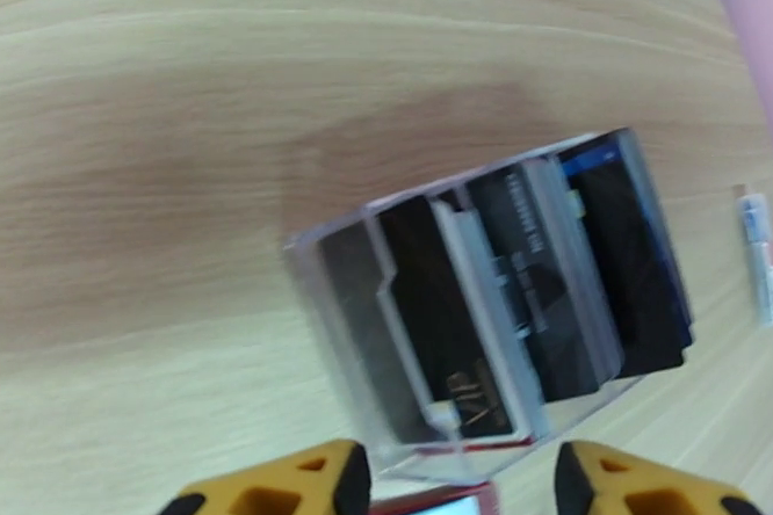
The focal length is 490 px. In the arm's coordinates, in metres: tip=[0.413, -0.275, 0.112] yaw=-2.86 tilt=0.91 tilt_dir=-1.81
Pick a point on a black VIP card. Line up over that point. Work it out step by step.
Black VIP card: pixel (533, 284)
Going straight down, the gripper lands at: (317, 408)
Gap right in the picture ≈ 0.054 m
Gap up in the picture ≈ 0.047 m
Picture right, in the arm's axes = (cos(yaw), sin(yaw)) = (cos(-2.86), sin(-2.86)) = (-0.961, -0.278)
Picture up, in the arm's axes = (-sin(yaw), cos(yaw)) = (0.278, -0.961)
Move = gap right · picture right + gap up · picture up = 0.054 · (-0.961, -0.278) + 0.047 · (0.278, -0.961) = (-0.039, -0.060) m
Goal = tip + move = (0.413, -0.275) + (-0.039, -0.060) = (0.374, -0.335) m
Length of the move = √((-0.039)² + (-0.060)²) = 0.072 m
Lined up before the move (within 0.02 m)? 0.072 ≥ 0.02, so no
